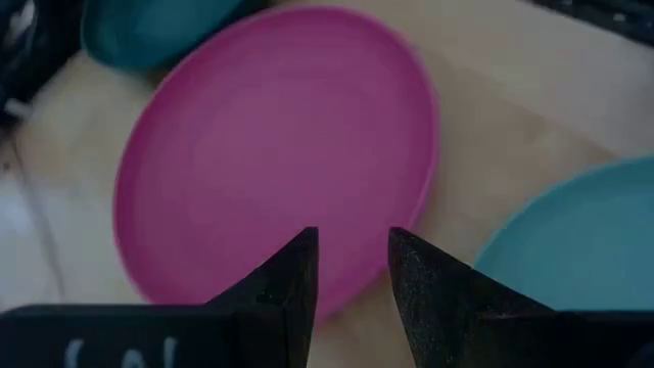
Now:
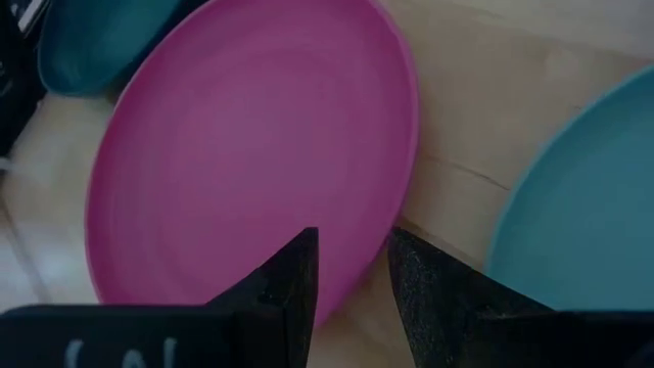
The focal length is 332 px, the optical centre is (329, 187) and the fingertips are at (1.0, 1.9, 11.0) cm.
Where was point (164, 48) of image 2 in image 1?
[208, 48]
